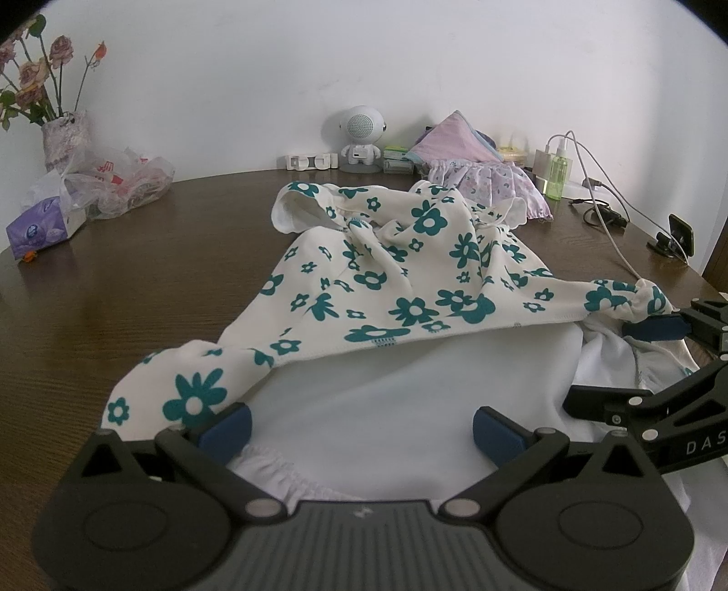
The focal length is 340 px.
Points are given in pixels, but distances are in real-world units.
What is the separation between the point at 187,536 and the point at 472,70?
74.8cm

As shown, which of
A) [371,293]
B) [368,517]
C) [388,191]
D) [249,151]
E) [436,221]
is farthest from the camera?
[249,151]

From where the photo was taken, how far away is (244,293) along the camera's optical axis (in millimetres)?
246

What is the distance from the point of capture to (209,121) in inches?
21.06

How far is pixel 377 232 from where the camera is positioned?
30.3 centimetres

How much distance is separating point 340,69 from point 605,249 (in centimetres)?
54.2

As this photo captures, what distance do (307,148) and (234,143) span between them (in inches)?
5.89

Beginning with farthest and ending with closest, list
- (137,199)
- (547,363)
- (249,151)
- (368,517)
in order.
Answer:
(249,151) → (137,199) → (547,363) → (368,517)

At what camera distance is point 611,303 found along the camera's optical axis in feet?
0.578

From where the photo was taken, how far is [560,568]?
0.037 meters

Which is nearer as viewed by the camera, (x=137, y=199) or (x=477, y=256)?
(x=477, y=256)

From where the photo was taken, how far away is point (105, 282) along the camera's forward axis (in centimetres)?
26.3

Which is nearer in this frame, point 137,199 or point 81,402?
point 81,402

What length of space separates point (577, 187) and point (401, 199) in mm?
500

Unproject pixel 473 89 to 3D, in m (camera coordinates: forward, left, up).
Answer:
(0.528, -0.215, 0.473)

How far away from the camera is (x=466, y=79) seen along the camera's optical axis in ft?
1.694

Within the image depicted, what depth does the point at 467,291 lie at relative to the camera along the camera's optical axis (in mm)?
229

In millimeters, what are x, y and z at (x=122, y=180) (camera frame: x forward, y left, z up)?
(462, 435, 271)

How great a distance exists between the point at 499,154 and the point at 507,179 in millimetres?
234

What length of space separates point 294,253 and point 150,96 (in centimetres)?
60.3

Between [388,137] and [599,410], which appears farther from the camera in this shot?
[388,137]

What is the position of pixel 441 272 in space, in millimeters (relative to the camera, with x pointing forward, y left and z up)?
(259, -60, 44)

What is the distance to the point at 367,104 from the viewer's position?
551 millimetres
